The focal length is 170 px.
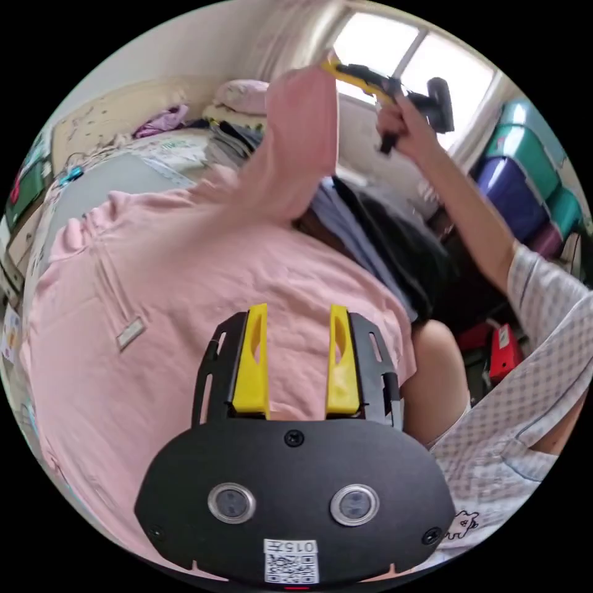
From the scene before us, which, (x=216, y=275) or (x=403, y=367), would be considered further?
(x=403, y=367)

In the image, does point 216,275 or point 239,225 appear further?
point 239,225

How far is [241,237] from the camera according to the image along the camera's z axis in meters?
0.306

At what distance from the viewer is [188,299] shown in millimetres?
212

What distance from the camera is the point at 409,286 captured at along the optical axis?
13.62 inches

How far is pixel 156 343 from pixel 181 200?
1.029 ft

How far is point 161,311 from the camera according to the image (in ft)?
0.634

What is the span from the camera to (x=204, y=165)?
46.8cm

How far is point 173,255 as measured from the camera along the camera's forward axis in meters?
0.240

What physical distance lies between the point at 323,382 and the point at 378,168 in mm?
1764

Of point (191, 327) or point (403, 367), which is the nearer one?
point (191, 327)

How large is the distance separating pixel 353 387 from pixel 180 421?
20.3cm

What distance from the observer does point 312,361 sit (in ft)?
0.764

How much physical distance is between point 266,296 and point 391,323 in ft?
0.775

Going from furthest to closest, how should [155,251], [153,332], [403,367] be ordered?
[403,367] → [155,251] → [153,332]

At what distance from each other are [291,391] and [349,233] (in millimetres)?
343

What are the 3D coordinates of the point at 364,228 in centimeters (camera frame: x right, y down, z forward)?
(15.2, -16.9, 36.5)

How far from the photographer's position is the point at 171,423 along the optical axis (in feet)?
0.449

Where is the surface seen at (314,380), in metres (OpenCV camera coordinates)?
(0.022, 0.107, 0.221)

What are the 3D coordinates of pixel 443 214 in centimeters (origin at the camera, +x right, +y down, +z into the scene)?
(114.3, -68.4, 96.9)

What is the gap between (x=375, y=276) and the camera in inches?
14.24

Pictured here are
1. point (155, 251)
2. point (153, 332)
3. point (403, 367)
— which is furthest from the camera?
point (403, 367)

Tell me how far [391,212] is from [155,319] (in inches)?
20.87
